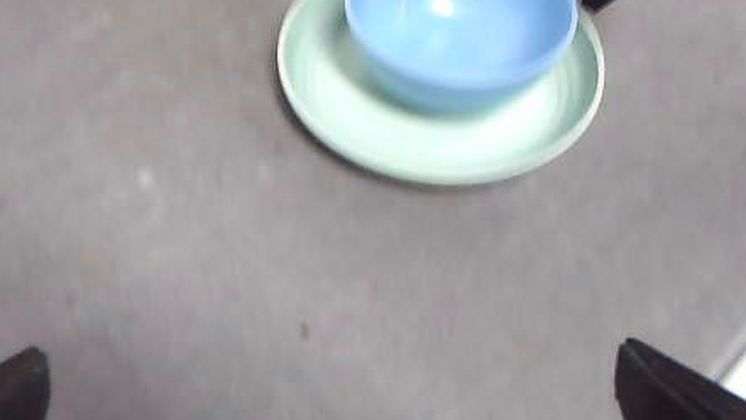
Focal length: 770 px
Prompt: left or right for the green plate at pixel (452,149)
Response: Right, as far as I can tell.

Prompt: Is the bowl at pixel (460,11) left or right of the robot hand?
Response: The bowl? right.

Prompt: Looking down the gripper's axis, how far ahead of the tips is the bowl, in mm?
Response: The bowl: 410 mm.

Prompt: How far does the camera sit from the green plate, in mm?
Response: It's about 451 mm away.

